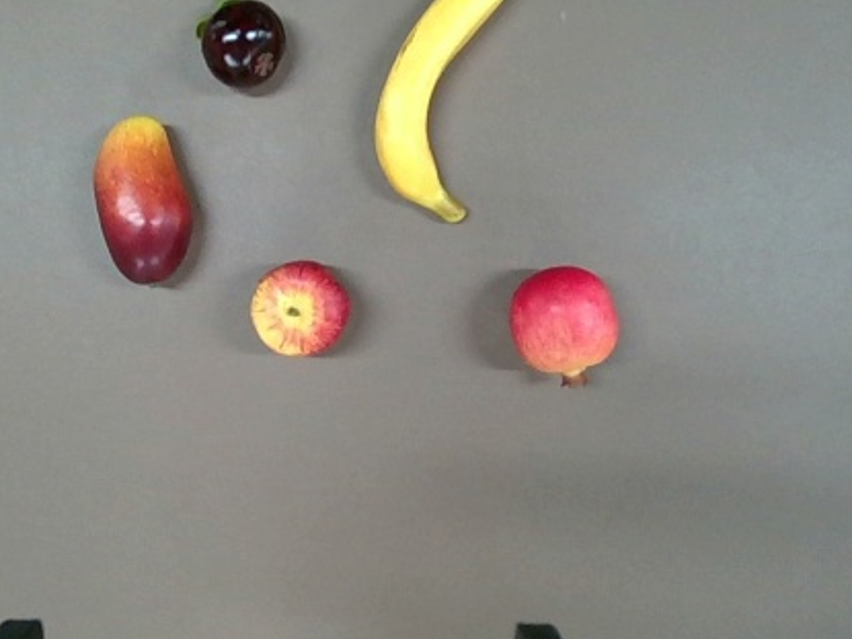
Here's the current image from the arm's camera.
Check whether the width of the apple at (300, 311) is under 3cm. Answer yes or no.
no
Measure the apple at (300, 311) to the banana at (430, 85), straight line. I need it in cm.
18.7
